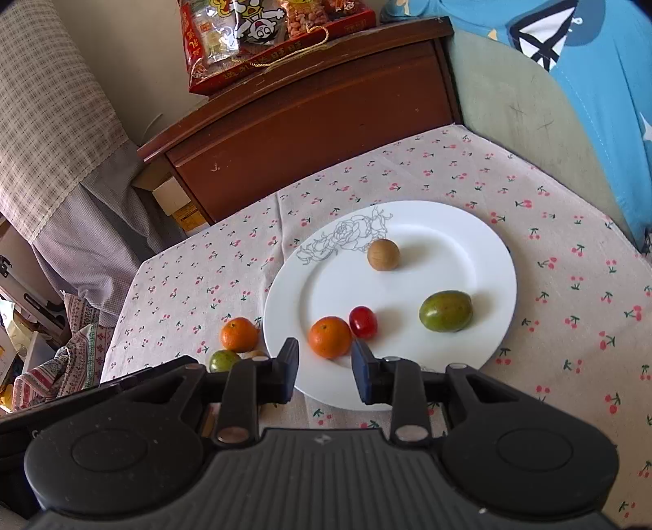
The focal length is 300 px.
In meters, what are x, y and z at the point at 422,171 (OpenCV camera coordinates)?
(0.120, -0.123, 0.334)

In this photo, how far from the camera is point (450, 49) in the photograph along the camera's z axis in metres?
0.31

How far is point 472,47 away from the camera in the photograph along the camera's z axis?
261 mm

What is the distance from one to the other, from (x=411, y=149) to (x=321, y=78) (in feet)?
0.51

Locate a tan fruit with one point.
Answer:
(255, 354)

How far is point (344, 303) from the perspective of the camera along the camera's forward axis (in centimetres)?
24.5

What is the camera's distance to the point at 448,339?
0.18 m

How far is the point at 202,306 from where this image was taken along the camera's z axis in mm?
328

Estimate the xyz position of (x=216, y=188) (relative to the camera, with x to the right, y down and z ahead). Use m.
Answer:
(-0.168, -0.136, 0.451)

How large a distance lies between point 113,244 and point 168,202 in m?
0.15

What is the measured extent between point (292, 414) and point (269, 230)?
0.23 meters

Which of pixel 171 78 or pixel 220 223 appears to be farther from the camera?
pixel 171 78

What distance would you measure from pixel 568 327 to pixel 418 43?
15.17 inches

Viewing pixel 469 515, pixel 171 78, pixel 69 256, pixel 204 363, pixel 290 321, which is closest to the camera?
pixel 469 515

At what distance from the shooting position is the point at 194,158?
41.2cm

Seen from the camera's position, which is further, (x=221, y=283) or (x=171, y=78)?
(x=171, y=78)

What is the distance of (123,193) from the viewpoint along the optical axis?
21.06 inches

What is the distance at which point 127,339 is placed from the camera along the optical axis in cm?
34.6
